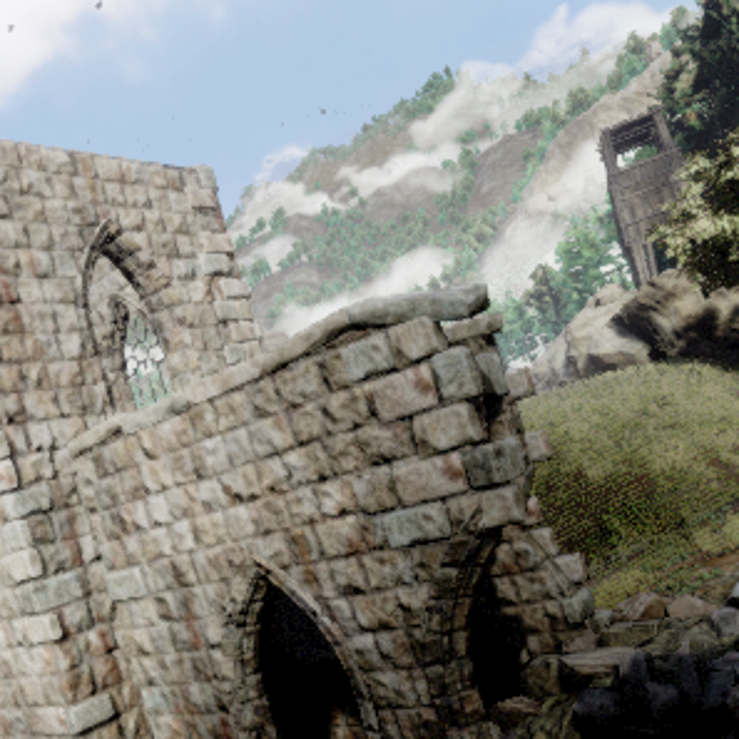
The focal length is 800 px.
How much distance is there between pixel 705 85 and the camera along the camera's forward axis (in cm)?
4951

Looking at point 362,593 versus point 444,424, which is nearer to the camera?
point 444,424

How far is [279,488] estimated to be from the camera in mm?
8663

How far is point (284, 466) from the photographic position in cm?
861

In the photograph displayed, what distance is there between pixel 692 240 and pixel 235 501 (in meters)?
21.2

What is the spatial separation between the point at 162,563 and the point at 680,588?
7.58m

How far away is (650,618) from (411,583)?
3870mm

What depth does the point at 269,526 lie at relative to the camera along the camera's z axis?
28.8ft

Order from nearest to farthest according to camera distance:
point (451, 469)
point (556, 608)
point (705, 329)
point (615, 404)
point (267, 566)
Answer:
point (451, 469), point (267, 566), point (556, 608), point (615, 404), point (705, 329)

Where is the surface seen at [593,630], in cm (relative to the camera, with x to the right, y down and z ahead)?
(277, 336, 1033)

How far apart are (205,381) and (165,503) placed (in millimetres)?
1772

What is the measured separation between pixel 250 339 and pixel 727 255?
18.0m

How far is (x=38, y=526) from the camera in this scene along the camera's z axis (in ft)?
32.0

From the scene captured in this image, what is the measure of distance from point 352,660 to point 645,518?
30.7 ft

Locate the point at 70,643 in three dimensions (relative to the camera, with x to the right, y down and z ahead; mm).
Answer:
(-3899, 3574, 9570)

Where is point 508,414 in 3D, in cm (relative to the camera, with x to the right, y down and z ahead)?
(172, 64, 1074)

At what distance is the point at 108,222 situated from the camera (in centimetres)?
1248

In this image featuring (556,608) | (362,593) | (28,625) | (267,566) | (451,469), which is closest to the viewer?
(451,469)

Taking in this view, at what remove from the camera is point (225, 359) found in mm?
13838

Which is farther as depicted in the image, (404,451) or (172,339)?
(172,339)

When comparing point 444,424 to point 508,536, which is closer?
point 444,424

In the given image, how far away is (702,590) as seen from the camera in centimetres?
1169

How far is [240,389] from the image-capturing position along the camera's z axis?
886 cm
